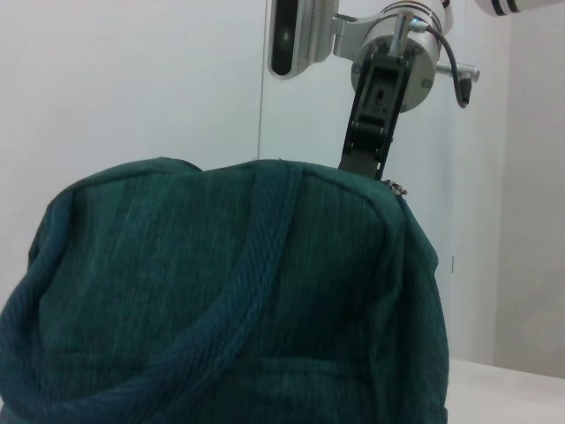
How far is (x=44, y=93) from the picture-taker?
0.491 metres

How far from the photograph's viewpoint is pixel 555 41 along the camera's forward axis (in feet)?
4.500

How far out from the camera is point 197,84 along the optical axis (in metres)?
0.623

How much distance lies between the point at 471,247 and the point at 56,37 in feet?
3.457

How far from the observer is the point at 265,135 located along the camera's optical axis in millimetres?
713

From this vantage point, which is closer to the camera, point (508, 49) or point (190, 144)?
point (190, 144)

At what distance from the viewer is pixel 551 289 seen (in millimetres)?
1326

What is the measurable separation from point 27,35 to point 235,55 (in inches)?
10.07

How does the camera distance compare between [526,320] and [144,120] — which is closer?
[144,120]

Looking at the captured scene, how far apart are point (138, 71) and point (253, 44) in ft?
0.609

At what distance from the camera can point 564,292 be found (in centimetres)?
130.3

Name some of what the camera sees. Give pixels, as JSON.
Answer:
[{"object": "bag", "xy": [222, 301]}]

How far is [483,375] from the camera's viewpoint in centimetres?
75.1

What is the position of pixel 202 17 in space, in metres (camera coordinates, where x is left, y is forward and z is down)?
(0.086, 0.628, -0.229)

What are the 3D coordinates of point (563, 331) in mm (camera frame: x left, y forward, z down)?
(-687, 1302, 281)

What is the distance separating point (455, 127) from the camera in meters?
1.177

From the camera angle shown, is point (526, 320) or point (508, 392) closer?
point (508, 392)

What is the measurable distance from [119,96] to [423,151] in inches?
26.82
